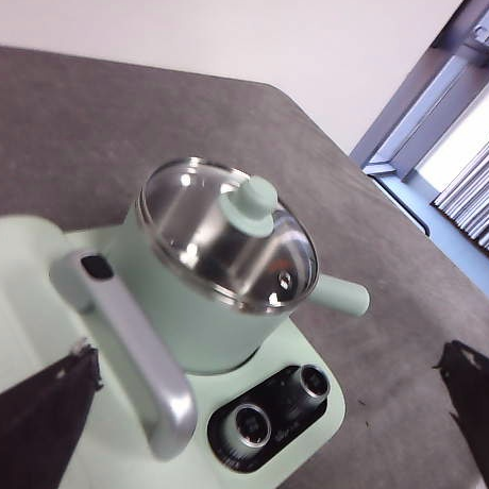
(1) Along the image's horizontal axis, which side of the chrome handle at [83, 274] do the jaws fall on?
a: left b: right
Solution: b
(2) To get the lid at [217, 221] over to the chrome handle at [83, 274], would it have to go right or left in the image?
a: left b: right
Solution: a
(3) Judging by the photo, are the gripper fingertips left of the mint-green knob at [248, 205] or right of it?
a: left b: right
Solution: b
